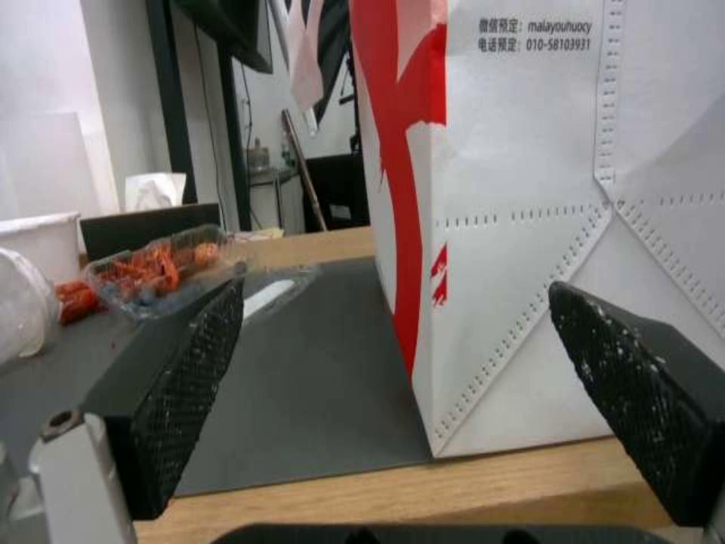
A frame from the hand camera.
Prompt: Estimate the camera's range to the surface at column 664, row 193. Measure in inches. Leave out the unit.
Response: 6.6

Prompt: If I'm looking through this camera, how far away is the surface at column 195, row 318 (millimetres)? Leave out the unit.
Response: 93

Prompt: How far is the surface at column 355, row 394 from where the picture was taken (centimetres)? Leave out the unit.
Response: 25.6

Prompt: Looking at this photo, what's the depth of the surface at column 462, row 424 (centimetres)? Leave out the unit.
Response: 18.2

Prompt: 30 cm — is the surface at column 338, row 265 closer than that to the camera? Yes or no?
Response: no

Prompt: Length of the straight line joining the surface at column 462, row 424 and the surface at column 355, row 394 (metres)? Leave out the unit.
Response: 0.093

